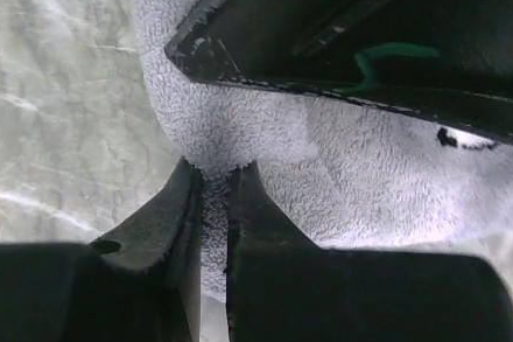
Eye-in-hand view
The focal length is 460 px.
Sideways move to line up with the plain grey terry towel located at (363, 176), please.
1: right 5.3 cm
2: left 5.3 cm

1

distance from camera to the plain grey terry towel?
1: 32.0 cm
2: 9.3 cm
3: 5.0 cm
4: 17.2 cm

4

